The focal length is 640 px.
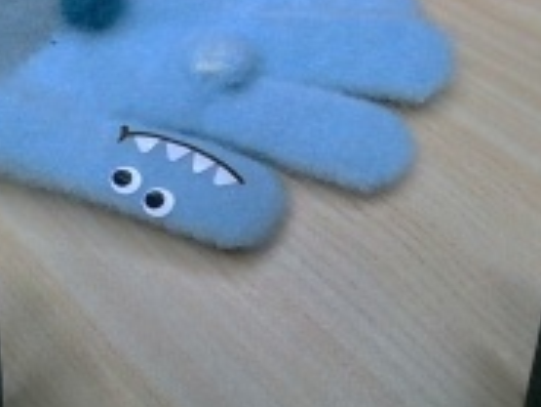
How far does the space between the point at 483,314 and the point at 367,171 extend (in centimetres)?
3.3

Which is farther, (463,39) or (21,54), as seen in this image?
(463,39)

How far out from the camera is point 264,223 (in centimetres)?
11.3

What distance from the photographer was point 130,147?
0.373 feet

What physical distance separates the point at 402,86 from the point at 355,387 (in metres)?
0.062

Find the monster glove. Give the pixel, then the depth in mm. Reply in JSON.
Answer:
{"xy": [138, 71], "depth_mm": 124}

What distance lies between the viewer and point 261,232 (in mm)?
113

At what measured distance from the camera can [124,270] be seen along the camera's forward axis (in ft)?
0.361

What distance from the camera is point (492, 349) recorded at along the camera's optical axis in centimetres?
10.9

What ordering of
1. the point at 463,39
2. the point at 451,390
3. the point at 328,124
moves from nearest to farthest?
1. the point at 451,390
2. the point at 328,124
3. the point at 463,39

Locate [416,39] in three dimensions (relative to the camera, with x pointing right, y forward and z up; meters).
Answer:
(0.030, 0.138, 0.033)

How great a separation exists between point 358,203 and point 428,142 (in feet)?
0.072

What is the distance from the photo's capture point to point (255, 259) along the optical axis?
11.4cm

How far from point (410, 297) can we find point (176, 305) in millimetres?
41

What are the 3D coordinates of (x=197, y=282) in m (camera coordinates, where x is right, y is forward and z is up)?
(-0.013, 0.110, -0.014)

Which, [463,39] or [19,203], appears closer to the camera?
[19,203]

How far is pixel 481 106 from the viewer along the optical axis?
140 mm

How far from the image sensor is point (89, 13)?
4.97 inches
